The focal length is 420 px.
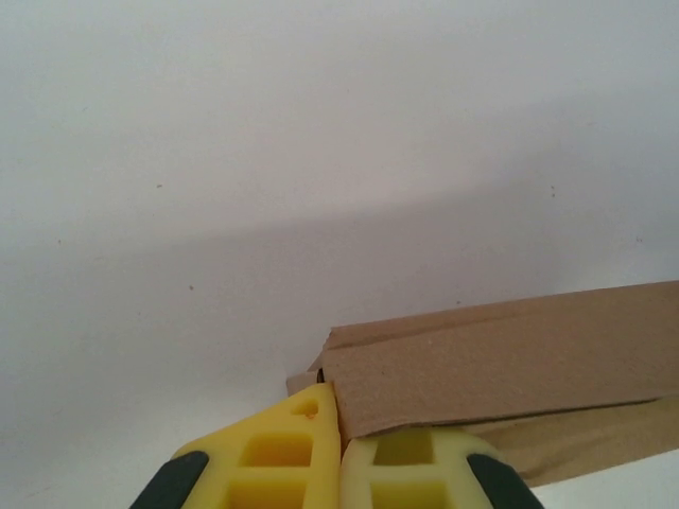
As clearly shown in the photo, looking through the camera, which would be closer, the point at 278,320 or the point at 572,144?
the point at 278,320

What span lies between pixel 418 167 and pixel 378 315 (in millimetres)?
87

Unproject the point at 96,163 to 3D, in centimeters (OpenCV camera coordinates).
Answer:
(-11.6, -4.4, 20.0)

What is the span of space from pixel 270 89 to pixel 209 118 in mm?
37

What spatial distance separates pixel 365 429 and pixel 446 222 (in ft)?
0.56

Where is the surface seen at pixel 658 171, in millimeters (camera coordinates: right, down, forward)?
(207, -54, 265)

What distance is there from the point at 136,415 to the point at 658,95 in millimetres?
369

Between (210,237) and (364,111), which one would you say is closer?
(210,237)

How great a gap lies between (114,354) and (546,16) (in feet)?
1.10

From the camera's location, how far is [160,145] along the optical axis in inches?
8.19

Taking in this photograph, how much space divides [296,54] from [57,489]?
0.778 ft

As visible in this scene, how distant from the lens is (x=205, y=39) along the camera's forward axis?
230 millimetres

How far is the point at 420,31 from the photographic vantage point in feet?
0.85

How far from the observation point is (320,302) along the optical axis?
0.20m

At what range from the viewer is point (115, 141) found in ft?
0.67

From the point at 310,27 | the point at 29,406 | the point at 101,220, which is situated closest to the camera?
the point at 29,406

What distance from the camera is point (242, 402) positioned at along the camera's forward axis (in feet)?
0.60

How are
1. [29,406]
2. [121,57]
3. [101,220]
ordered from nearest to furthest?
[29,406], [101,220], [121,57]

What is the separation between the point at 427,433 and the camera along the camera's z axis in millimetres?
71

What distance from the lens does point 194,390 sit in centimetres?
18.0

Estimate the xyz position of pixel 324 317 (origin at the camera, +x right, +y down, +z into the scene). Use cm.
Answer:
(-0.6, 3.0, 20.0)

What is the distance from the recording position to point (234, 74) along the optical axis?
0.745ft

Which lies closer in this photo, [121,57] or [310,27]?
[121,57]
